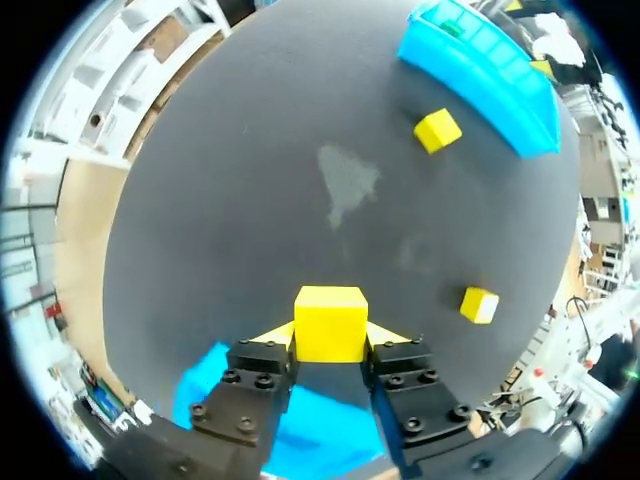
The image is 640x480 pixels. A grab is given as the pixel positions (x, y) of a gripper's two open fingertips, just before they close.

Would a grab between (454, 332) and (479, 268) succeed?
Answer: Yes

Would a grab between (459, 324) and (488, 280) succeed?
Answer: Yes

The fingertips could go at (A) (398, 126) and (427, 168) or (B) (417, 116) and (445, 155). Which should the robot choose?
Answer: B

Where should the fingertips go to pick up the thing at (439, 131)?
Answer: [[407, 108], [458, 159]]

